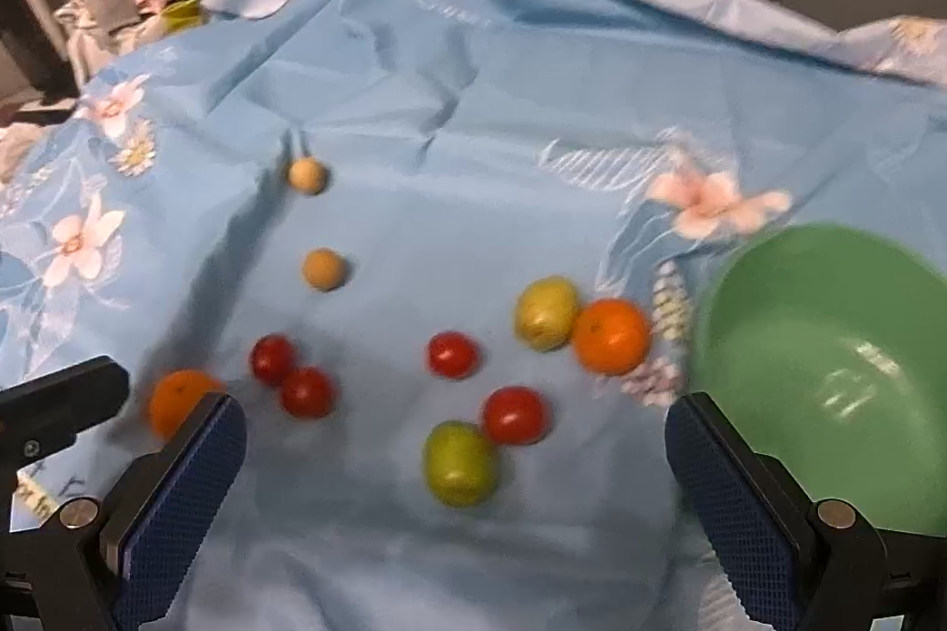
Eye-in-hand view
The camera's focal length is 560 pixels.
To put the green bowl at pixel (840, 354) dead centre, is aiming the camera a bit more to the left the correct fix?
No
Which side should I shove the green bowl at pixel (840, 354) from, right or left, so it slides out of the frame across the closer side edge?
Left
